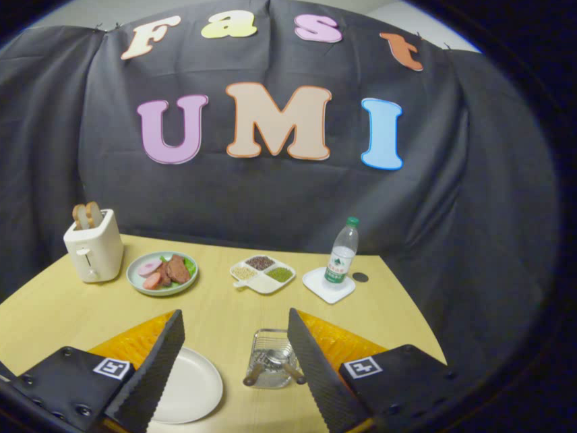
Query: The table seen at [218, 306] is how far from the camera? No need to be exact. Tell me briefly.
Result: Around 0.46 meters.
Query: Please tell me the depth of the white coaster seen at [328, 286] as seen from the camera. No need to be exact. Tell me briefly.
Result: 0.57 meters.
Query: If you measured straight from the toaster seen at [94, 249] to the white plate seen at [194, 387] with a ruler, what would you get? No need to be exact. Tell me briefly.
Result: Somewhere around 0.45 meters.
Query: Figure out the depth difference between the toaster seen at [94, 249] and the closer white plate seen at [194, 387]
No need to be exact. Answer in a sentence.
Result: The toaster seen at [94, 249] sits 0.16 meters further back.
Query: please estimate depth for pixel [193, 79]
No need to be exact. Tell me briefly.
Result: About 0.56 meters from the camera.
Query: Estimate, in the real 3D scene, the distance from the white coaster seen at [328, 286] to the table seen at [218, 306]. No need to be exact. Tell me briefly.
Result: About 0.29 meters, straight-line.
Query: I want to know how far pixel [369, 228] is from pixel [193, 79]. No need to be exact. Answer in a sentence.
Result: My estimate is 0.85 meters.
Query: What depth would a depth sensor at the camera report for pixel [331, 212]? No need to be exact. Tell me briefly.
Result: Depth: 0.76 meters.
